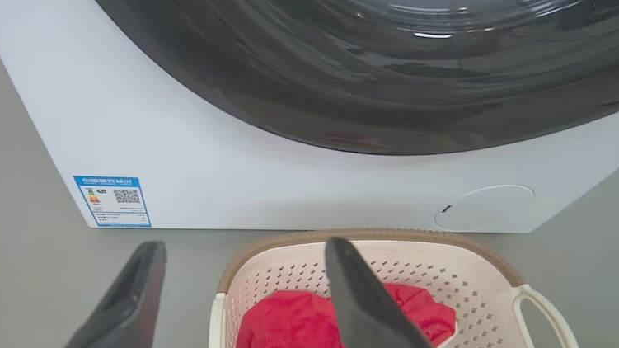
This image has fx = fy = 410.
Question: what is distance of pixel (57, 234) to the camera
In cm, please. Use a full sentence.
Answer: As far as I can tell, pixel (57, 234) is 48.9 centimetres from the camera.

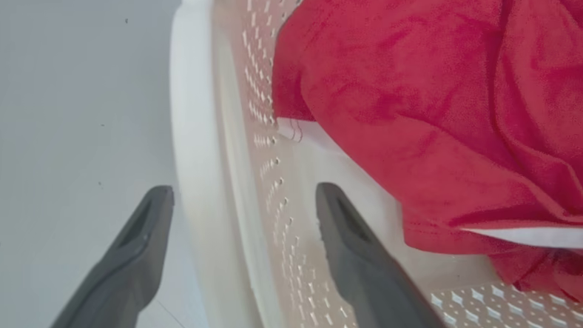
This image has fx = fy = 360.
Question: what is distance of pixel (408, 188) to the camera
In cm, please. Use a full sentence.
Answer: As far as I can tell, pixel (408, 188) is 20.2 centimetres from the camera.

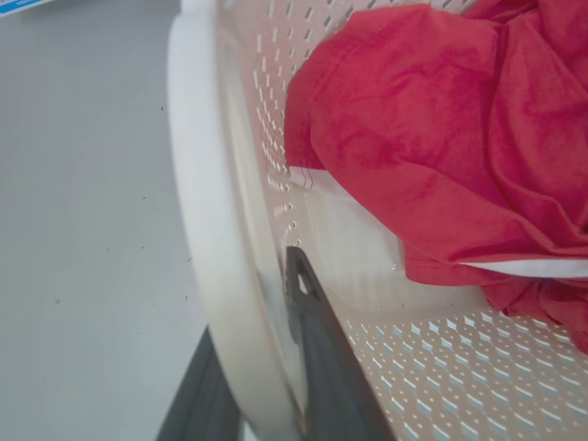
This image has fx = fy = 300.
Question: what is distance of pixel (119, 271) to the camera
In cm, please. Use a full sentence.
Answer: As far as I can tell, pixel (119, 271) is 21.9 centimetres from the camera.

